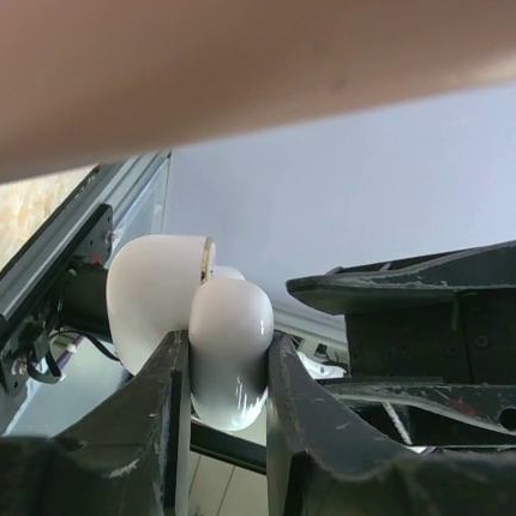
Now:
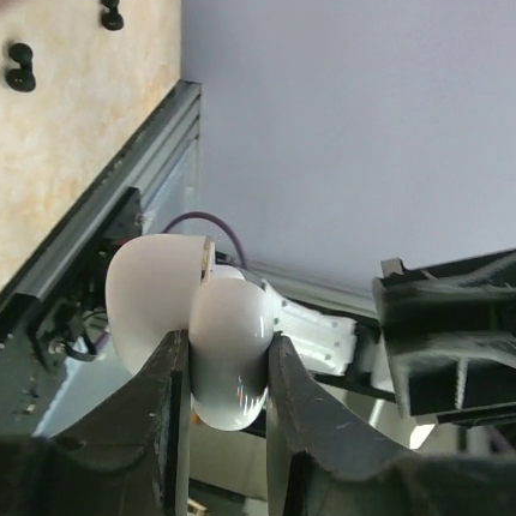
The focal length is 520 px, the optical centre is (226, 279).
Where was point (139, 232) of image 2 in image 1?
[110, 248]
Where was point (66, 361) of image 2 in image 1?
[27, 383]
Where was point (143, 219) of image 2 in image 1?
[113, 236]
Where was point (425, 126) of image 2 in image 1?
[394, 163]
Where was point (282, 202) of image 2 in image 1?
[250, 226]
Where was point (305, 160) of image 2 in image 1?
[275, 186]
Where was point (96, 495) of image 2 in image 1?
on the gripper
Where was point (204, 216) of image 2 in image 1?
hidden
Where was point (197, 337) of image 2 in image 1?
moved
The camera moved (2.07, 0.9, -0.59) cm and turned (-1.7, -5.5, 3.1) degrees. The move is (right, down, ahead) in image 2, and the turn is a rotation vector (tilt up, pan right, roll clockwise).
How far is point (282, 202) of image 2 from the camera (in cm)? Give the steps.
Same point in image 1: (250, 226)
Lens distortion: small
Corrected for the turn = (250, 226) rotated by (1.7, 5.5, -3.1) degrees = (297, 207)
Shift in x = 297 - 282 = 15 px
Pixels from centre = 297 - 226 = 71 px
Depth = (focal length × move right - pixels from centre × move ahead) / shift = (520 × 2.07 - 71 × (-0.59)) / 15 = (1076.4 - (-41.89)) / 15 = 1118.29 / 15 = 74.6 cm
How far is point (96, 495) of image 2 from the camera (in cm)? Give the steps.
Same point in image 1: it moves with the camera, so can't triangulate
Estimated depth ≈ 4.6 cm
